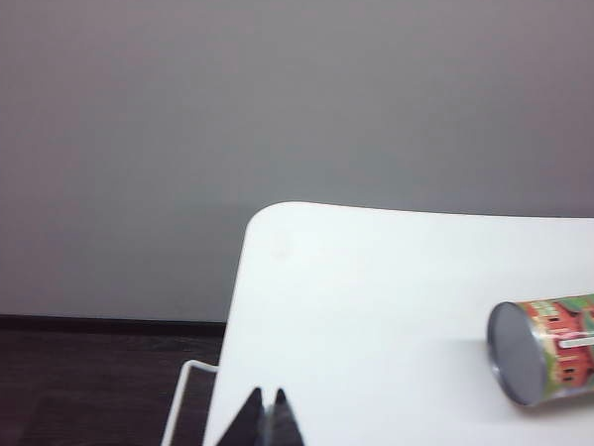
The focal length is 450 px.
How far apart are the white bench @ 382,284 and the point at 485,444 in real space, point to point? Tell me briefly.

My estimate is 14.7 centimetres.

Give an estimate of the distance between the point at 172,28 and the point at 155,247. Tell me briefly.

48.6 centimetres

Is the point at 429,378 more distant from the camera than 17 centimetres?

yes

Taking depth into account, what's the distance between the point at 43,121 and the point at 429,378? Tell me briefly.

Just about 81.0 centimetres.

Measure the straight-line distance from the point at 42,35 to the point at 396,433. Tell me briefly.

Around 77.6 centimetres.

